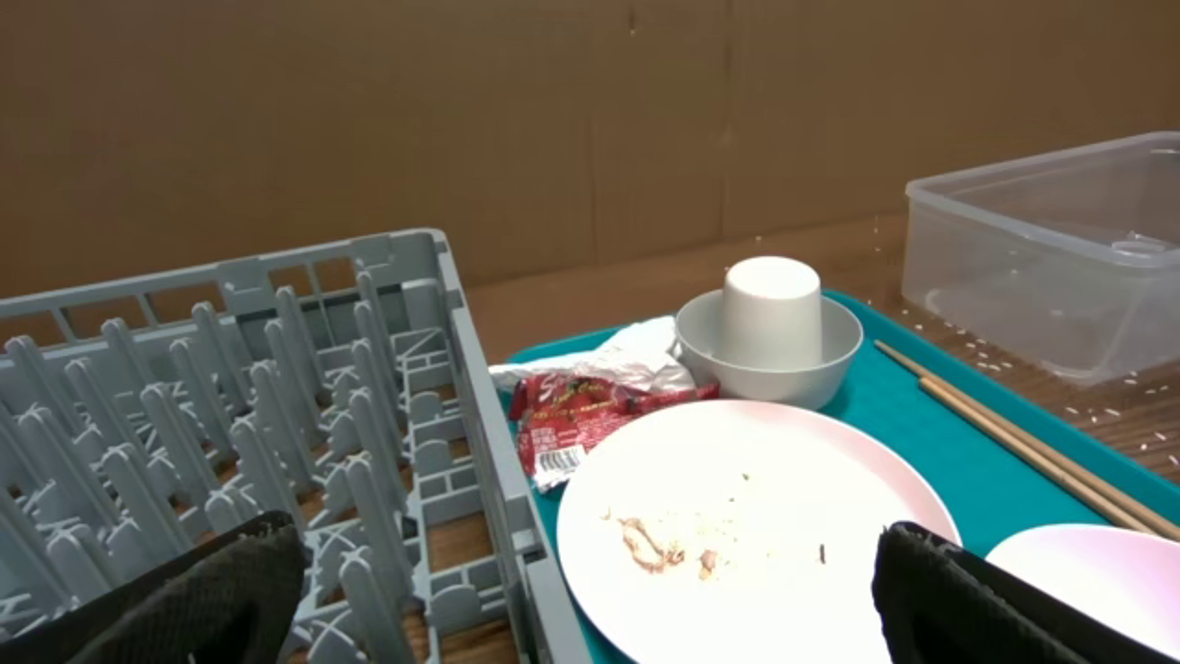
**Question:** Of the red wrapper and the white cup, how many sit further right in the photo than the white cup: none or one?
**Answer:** none

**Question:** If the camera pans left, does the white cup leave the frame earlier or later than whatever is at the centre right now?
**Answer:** earlier

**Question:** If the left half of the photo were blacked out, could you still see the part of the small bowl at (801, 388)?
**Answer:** yes

